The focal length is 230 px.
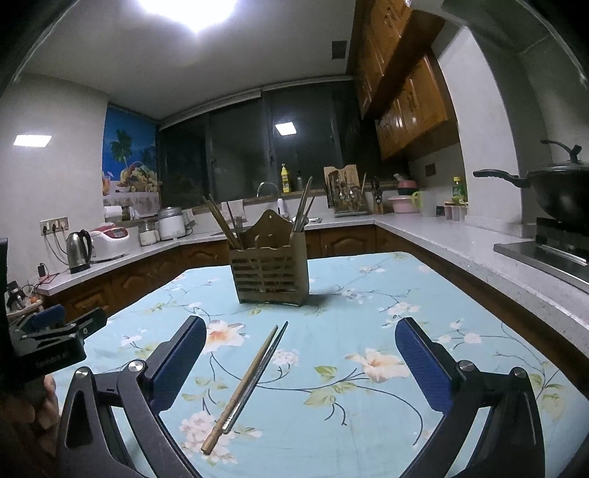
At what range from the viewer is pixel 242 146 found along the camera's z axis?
210.9 centimetres

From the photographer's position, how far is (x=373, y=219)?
1.387m

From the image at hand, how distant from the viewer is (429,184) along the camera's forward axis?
152.4 centimetres

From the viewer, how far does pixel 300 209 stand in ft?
1.396

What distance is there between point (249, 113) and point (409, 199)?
5.866 feet

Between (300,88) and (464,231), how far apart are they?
2.112 meters

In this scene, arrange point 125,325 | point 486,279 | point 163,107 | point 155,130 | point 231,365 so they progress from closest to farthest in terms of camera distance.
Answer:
point 231,365 < point 486,279 < point 125,325 < point 163,107 < point 155,130

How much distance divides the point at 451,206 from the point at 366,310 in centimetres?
92.3

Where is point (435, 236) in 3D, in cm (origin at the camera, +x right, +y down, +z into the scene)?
(43.9, -5.2, 63.9)

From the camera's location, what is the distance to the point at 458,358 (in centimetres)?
19.6

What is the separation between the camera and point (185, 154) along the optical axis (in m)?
2.178

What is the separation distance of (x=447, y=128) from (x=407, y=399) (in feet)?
3.756

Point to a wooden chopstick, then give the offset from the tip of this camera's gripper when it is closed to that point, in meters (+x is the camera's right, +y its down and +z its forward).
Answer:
(240, 389), offset (-0.066, 0.115, 0.082)

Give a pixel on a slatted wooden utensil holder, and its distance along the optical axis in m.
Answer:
[272, 272], 0.430 m

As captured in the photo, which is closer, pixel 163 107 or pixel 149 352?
pixel 149 352

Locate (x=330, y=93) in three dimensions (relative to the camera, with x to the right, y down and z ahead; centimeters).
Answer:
(31.4, -160.4, 186.6)

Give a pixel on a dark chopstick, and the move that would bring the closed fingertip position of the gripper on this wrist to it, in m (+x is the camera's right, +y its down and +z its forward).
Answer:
(258, 375), offset (-0.050, 0.110, 0.109)

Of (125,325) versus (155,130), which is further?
(155,130)

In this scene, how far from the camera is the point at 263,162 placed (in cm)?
210.0

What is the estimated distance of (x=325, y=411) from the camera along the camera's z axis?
0.174 m

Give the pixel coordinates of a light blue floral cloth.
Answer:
(349, 316)

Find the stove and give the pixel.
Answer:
(552, 259)
